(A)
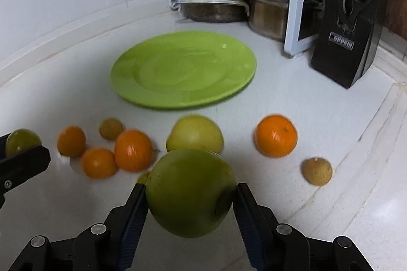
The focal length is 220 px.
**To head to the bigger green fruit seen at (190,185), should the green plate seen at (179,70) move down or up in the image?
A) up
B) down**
B) down

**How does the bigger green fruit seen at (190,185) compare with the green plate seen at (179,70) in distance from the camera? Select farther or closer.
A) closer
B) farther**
A) closer

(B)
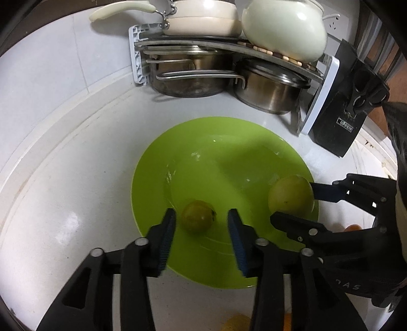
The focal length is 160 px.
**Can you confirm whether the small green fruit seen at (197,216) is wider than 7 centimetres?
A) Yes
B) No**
B) No

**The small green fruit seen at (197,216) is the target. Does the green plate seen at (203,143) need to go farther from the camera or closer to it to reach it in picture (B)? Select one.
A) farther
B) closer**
B) closer

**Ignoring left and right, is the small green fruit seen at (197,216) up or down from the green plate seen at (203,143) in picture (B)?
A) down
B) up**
A) down

